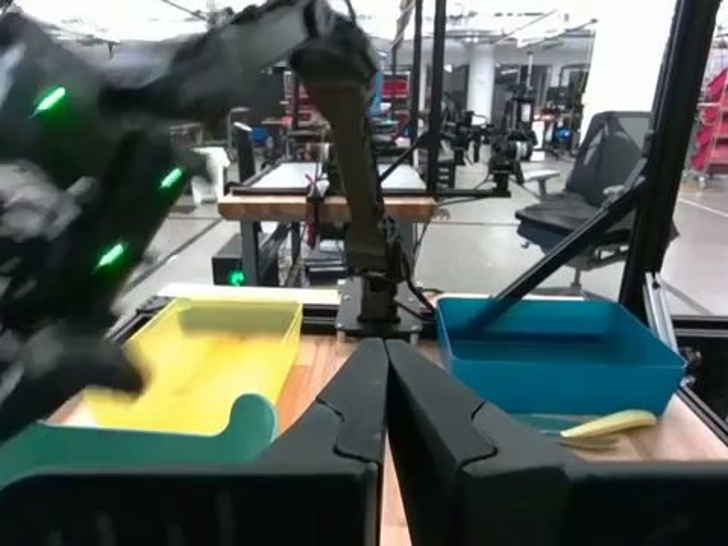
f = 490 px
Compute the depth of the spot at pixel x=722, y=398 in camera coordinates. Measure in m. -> It's 0.73 m away.
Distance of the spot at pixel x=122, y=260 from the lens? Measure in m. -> Approximately 0.30 m.
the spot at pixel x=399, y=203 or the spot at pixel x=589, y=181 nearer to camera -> The spot at pixel x=399, y=203 is the nearer one.
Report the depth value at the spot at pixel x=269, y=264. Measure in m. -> Roughly 2.18 m from the viewpoint.
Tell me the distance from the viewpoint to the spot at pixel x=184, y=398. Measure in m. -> 0.58 m, roughly.
